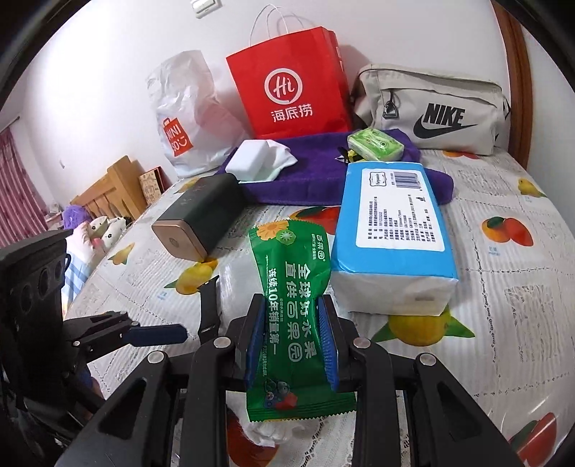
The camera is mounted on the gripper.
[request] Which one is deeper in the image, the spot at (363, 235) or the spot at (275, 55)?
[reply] The spot at (275, 55).
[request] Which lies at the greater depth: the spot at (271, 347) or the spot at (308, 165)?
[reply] The spot at (308, 165).
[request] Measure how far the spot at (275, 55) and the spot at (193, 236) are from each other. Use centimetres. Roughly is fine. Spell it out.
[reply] Thirty-nine centimetres.
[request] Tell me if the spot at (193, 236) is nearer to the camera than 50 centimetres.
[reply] Yes.
